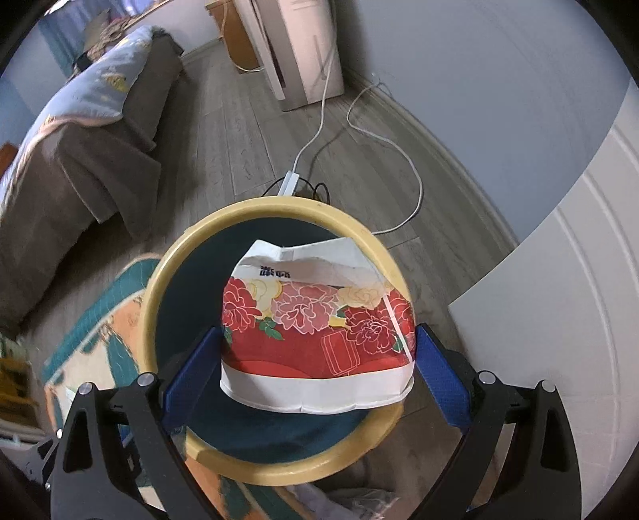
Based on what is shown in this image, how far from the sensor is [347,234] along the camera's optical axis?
207mm

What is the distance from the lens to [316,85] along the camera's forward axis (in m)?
0.673

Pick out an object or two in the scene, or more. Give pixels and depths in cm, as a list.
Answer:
- white power strip [290,182]: 50.1 cm
- red flowered carton [316,332]: 10.2 cm

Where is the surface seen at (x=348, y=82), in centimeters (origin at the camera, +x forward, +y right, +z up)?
(72.6, 11.7, 65.9)

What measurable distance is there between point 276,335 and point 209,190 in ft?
2.183

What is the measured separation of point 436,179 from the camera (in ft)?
1.686

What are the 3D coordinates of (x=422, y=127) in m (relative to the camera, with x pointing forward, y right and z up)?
(0.501, 0.262, 0.331)

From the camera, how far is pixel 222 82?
103.7cm

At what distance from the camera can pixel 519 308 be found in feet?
0.635

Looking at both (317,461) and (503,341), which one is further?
(503,341)

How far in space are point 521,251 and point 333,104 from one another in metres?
0.760

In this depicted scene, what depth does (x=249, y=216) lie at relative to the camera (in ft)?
0.781

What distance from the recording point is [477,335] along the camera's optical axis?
12.04 inches

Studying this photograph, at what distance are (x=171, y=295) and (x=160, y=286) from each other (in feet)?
0.060

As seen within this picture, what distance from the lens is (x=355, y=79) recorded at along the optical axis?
26.52 inches

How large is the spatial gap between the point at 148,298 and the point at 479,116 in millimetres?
557

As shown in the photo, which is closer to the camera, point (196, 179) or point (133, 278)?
point (133, 278)

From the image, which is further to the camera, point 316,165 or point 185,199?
point 185,199
